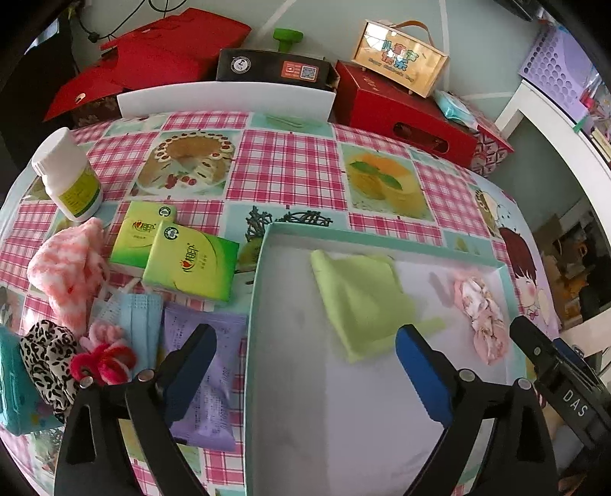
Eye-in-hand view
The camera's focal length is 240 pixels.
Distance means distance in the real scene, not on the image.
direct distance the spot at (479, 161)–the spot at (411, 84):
0.313 meters
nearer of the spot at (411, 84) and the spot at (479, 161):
the spot at (411, 84)
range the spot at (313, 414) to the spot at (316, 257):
0.119 meters
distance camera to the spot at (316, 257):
0.183 meters
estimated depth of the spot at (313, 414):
0.141 meters
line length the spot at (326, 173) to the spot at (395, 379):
0.221 meters
